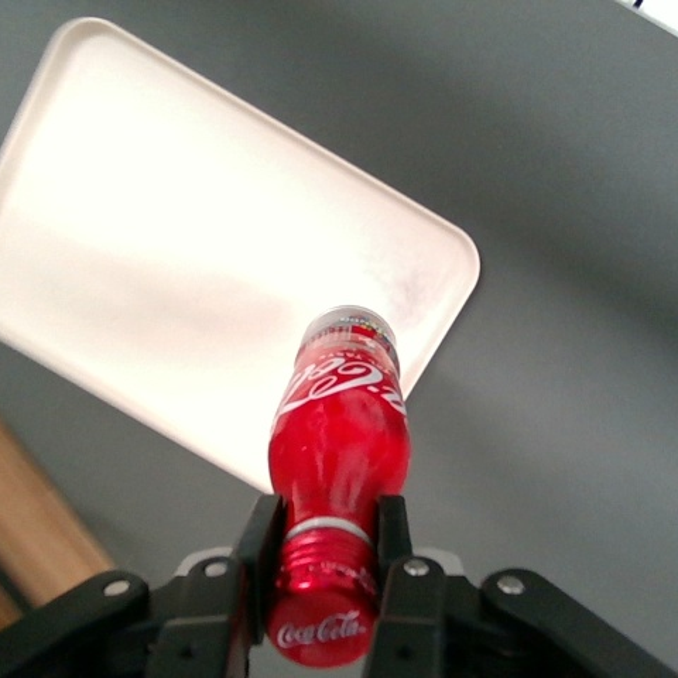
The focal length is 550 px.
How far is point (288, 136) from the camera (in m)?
0.429
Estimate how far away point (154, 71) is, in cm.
42.7
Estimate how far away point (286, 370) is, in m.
0.455
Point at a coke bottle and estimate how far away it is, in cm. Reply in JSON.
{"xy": [336, 452], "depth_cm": 15.3}
